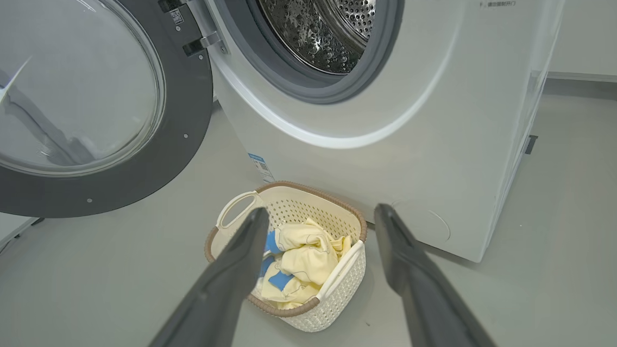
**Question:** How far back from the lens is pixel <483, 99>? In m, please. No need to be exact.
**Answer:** Maybe 0.29m.

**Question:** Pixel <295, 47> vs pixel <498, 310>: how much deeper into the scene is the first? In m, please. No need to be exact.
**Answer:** by 0.12m

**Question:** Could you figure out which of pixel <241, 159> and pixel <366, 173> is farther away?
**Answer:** Pixel <241, 159> is further away.

